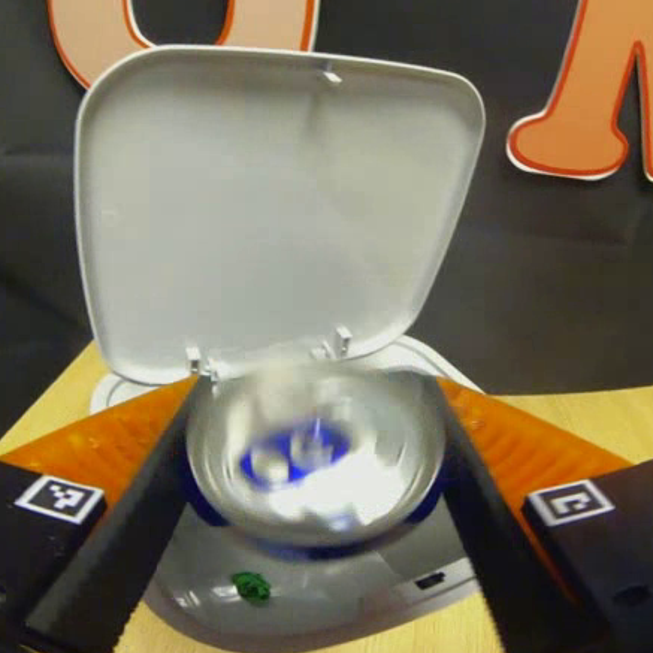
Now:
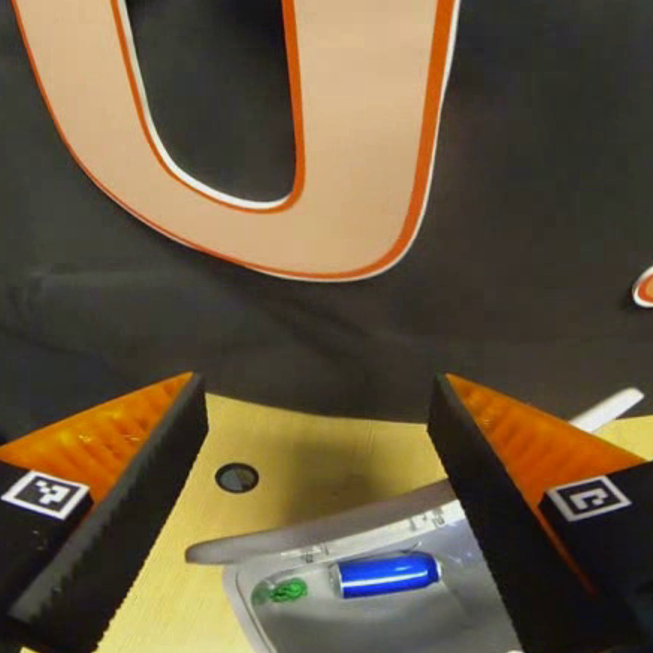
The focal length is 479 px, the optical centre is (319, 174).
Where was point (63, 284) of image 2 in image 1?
[13, 163]
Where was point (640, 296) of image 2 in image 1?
[514, 155]
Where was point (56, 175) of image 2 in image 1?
[39, 50]
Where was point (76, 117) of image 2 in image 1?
out of view
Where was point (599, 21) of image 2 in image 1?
out of view
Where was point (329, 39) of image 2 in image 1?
out of view
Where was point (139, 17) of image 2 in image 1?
out of view
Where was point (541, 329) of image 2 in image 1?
hidden
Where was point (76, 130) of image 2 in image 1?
[69, 8]
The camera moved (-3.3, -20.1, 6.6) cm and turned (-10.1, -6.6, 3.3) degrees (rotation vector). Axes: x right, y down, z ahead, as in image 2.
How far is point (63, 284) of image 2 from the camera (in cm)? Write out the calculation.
Same point in image 1: (13, 163)
Lens distortion: too large to triangulate
Estimated depth ≈ 41.4 cm
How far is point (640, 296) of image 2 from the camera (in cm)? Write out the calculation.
Same point in image 1: (514, 155)
Lens distortion: too large to triangulate
Estimated depth ≈ 30.7 cm
